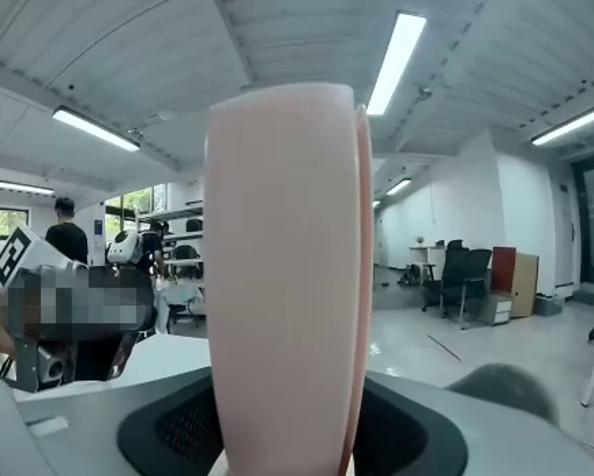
Give me the range from the camera to the spot at x=97, y=221.
468cm
Need depth of the spot at x=423, y=120 from the camera.
246cm
what is distance of the spot at x=185, y=107 to the camera
222cm
